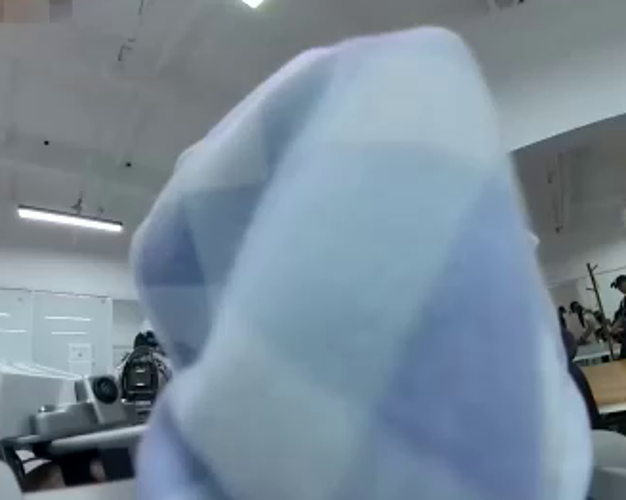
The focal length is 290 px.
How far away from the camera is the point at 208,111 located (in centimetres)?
260.9

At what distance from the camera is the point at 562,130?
1.14 metres

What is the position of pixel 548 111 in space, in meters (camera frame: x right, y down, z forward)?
(1.218, -0.850, 1.211)

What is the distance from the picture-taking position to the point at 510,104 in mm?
1399

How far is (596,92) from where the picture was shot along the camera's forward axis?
1.01m

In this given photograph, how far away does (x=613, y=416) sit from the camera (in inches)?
26.27

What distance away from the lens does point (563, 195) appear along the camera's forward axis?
3.58 meters

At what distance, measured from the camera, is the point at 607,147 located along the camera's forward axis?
2.49 meters

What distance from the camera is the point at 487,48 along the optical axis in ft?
5.20
